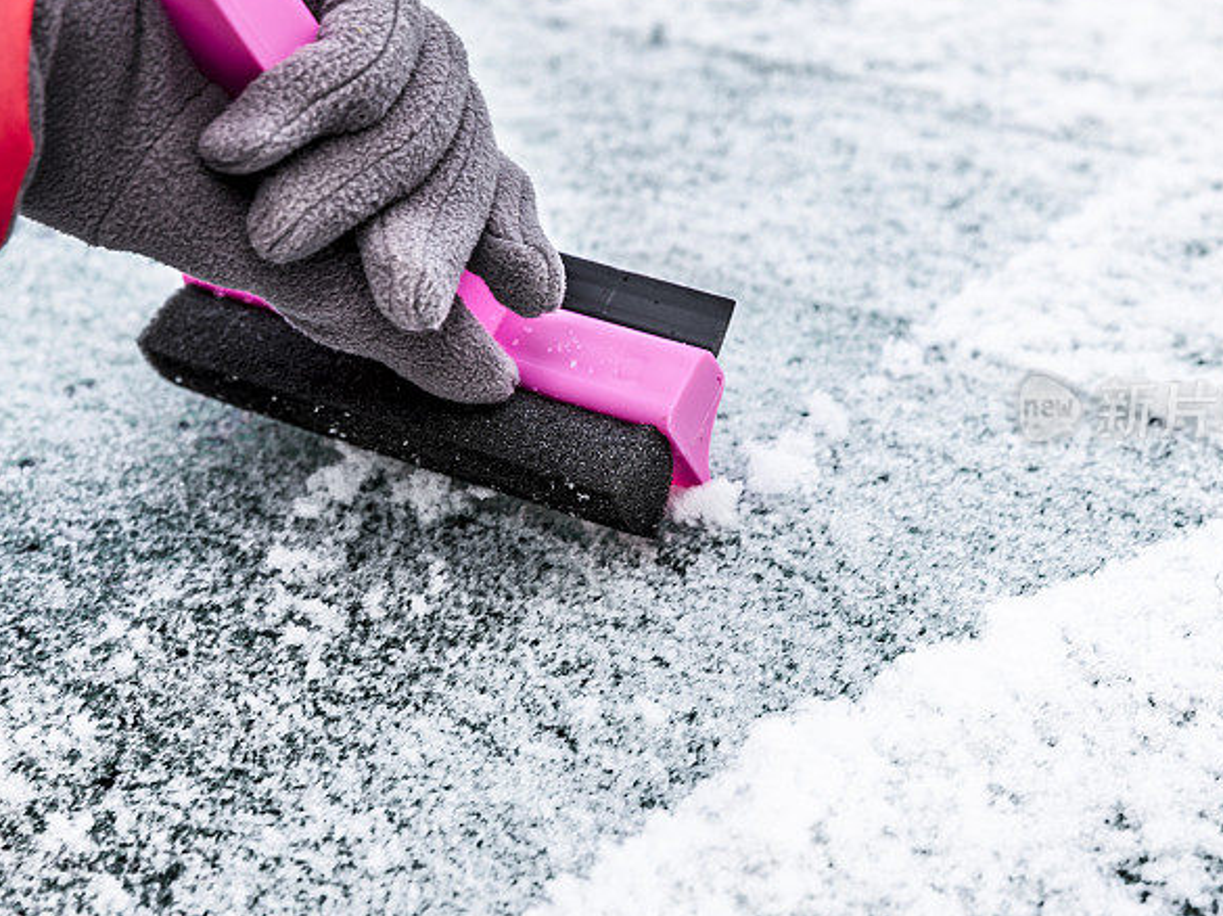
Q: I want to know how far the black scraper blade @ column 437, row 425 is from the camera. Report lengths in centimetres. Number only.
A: 35.0
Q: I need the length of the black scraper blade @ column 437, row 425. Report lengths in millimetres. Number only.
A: 117
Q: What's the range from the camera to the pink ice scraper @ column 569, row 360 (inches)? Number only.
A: 14.1
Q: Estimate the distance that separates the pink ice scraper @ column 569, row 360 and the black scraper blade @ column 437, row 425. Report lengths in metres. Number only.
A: 0.032
